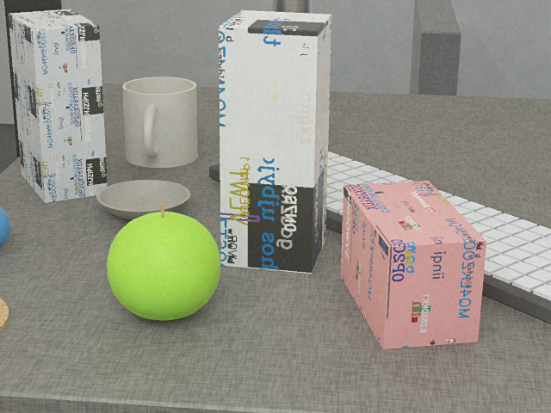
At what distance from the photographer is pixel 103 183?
0.990 m

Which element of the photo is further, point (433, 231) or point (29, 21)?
point (29, 21)

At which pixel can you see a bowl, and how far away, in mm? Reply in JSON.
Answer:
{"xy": [142, 197], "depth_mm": 974}

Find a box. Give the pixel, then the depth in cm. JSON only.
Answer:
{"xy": [274, 138], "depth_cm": 79.1}

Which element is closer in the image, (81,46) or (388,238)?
(388,238)

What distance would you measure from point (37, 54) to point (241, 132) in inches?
9.39

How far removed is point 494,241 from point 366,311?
0.163 metres

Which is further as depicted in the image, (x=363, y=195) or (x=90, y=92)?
(x=90, y=92)

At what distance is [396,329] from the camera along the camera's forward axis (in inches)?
27.71

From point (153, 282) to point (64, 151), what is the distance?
0.979ft

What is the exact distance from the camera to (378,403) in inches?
25.36

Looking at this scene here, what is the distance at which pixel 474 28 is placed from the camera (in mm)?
3732

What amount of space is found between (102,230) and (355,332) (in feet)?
0.926

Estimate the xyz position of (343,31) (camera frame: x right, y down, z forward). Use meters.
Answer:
(0.254, -0.650, 3.822)

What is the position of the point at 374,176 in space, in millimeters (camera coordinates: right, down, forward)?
(96, -29, 1000)

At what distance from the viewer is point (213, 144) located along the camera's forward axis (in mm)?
1152

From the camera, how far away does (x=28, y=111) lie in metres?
0.972

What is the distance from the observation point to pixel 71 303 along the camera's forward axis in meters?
0.772

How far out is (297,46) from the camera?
762mm
